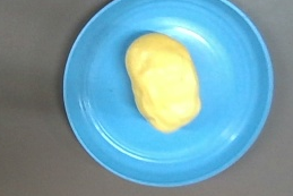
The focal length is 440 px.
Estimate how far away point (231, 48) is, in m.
0.410
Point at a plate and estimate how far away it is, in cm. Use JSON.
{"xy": [101, 88], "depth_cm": 43.8}
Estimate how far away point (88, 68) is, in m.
0.427
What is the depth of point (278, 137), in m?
0.445
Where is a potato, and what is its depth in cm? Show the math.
Pixel: (163, 81)
Opposite edges: (148, 33), (179, 127)
Apparent size = sqrt((179 - 148)**2 + (127 - 33)**2) = 99 px
Physical size ~ 9.1 cm
Distance from the camera = focal length * physical size / apparent size = 440 * 9.1 / 99 = 40.4 cm
